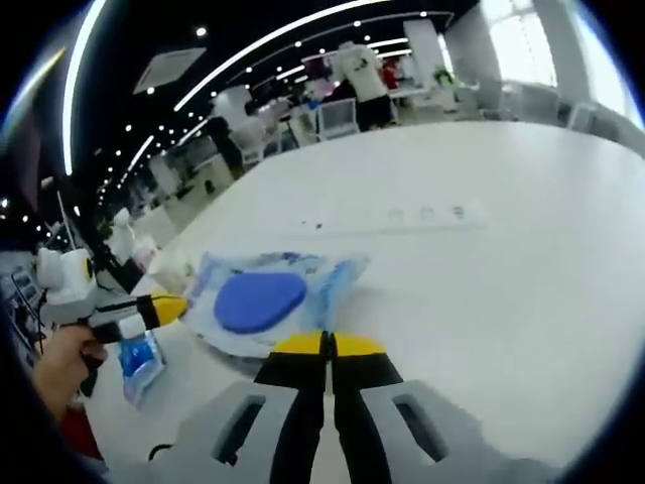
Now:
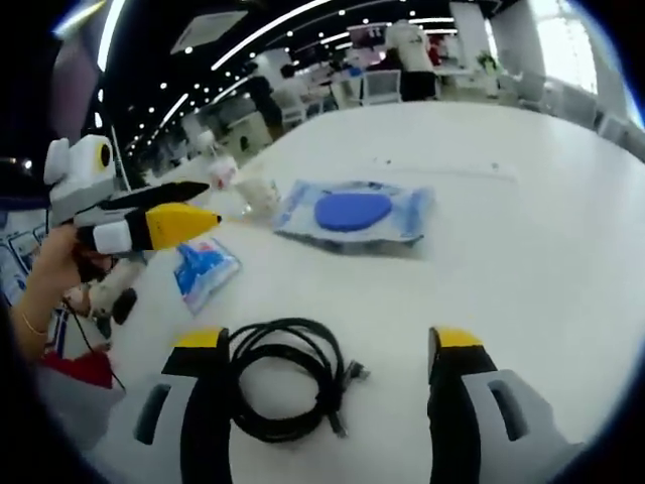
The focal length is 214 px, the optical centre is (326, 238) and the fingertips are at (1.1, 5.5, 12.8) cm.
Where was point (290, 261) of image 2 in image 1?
[197, 366]
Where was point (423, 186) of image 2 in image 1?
[355, 253]
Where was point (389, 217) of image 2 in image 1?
[298, 310]
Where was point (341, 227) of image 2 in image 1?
[239, 328]
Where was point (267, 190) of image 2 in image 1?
[179, 275]
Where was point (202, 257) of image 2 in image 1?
[137, 349]
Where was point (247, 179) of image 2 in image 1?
[157, 267]
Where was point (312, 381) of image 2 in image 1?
out of view
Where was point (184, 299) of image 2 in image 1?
[127, 394]
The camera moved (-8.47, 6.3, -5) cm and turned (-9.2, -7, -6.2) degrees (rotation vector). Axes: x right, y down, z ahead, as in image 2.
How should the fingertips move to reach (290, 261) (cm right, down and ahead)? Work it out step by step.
Same point in image 1: (197, 366)
Lens distortion: too large to triangulate
Estimated depth ≈ 25.7 cm
Right of the camera ≈ -4.4 cm
Down from the camera ≈ 2.9 cm
Offset = (right, down, depth) − fingertips = (-4.4, 2.9, 25.7) − (1.1, 5.5, 12.8) = (-5.5, -2.6, 12.9) cm
Would closing now pinch that exact spot? no
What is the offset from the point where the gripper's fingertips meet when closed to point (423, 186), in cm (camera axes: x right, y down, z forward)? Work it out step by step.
Same point in image 1: (355, 253)
Lens distortion: too large to triangulate
Estimated depth ≈ 28.2 cm
Right of the camera ≈ 14.1 cm
Down from the camera ≈ -7.6 cm
Offset = (right, down, depth) − fingertips = (14.1, -7.6, 28.2) − (1.1, 5.5, 12.8) = (13.0, -13.1, 15.4) cm
Would closing now pinch that exact spot? no
